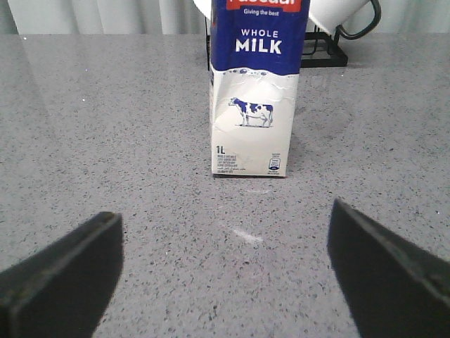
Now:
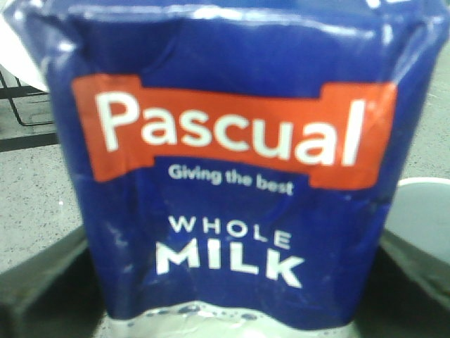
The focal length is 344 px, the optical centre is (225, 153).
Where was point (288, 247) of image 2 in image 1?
moved
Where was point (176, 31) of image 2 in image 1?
out of view
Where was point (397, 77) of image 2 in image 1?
out of view
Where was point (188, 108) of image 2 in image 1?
out of view
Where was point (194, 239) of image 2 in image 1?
moved
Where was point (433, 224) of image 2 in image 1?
out of view
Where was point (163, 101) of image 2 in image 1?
out of view
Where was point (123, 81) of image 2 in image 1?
out of view
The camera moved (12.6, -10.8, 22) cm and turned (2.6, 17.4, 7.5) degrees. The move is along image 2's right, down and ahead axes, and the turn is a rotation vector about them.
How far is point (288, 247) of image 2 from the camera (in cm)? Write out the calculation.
In image 1: it moved, so can't triangulate
Depth ≈ 7.2 cm
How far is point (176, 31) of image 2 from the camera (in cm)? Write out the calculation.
In image 1: out of view, so can't triangulate
Depth ≈ 5.3 cm
